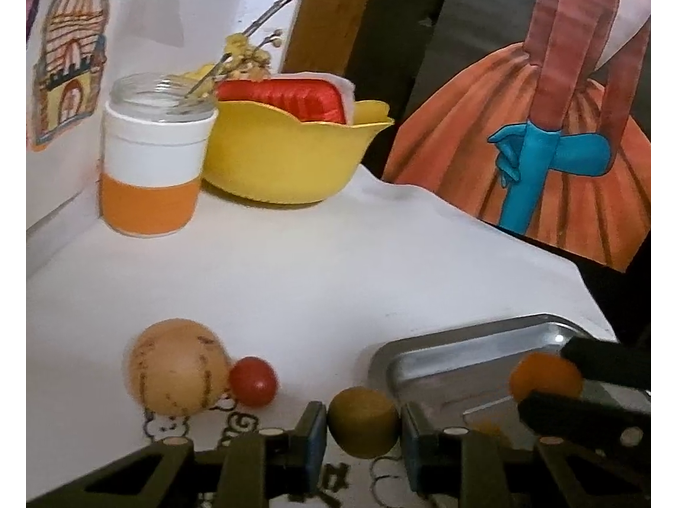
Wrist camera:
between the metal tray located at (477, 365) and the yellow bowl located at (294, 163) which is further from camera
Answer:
Farther: the yellow bowl
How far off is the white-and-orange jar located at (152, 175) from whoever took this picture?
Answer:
280 mm, roughly.
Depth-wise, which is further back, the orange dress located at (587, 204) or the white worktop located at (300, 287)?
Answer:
Probably the orange dress.
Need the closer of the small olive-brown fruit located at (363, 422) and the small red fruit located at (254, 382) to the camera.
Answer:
The nearer one is the small olive-brown fruit.
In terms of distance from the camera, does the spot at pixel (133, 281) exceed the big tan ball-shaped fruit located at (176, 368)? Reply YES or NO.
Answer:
YES
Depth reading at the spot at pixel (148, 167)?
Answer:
275 mm, roughly.
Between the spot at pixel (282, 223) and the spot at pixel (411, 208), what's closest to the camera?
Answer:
The spot at pixel (282, 223) is the nearer one.
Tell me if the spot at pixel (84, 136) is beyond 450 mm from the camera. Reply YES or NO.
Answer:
NO
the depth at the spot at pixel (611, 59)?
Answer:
I'd say 638 mm.
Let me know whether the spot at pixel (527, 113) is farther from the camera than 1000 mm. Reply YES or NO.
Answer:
NO
